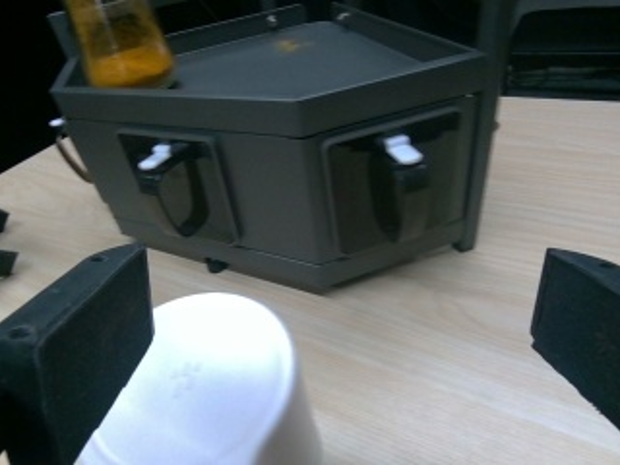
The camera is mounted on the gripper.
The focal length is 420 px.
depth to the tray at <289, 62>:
33.8 centimeters
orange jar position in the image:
<119, 45>
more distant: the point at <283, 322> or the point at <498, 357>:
The point at <283, 322>
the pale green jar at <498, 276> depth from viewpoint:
Can't see any pale green jar
